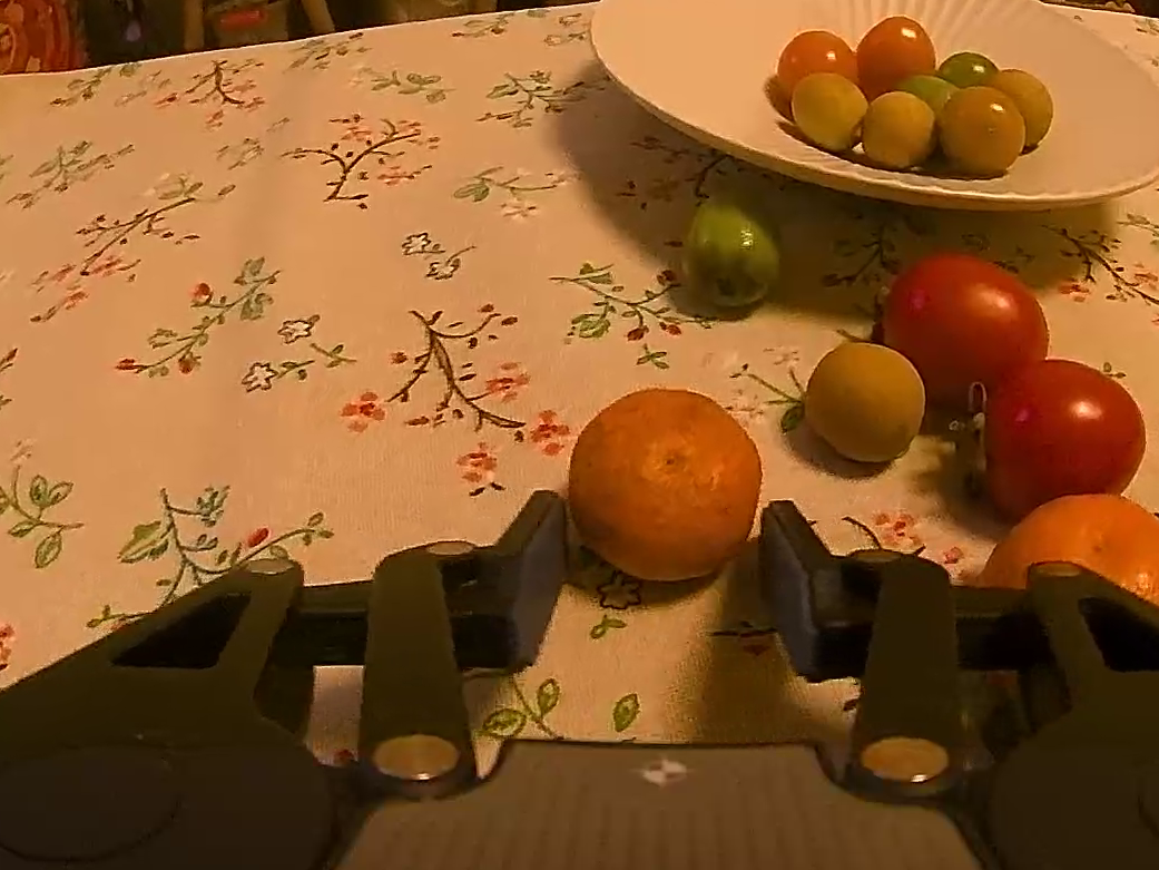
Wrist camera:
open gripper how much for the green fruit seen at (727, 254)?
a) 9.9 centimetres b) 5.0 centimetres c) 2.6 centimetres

c

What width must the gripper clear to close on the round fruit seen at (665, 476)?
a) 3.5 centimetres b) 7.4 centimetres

a

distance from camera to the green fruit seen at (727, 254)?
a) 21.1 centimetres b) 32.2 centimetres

a

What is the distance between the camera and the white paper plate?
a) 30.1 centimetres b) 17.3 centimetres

a

